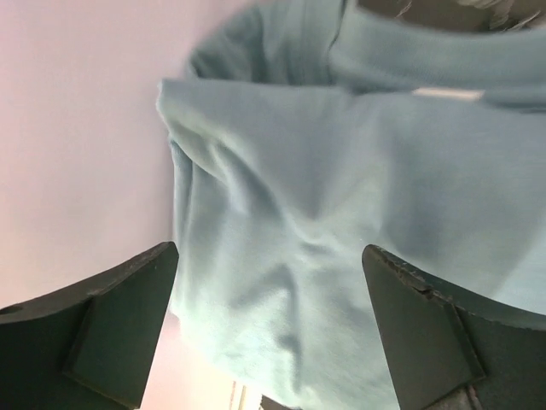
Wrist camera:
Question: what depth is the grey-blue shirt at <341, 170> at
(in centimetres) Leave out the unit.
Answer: 15.4

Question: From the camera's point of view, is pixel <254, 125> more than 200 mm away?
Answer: No

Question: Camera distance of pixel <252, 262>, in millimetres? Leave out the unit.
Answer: 178

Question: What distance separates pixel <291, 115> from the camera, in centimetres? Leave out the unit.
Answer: 15.6

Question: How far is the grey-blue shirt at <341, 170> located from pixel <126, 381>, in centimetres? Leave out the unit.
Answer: 11.7

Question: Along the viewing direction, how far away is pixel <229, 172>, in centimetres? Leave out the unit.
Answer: 16.5

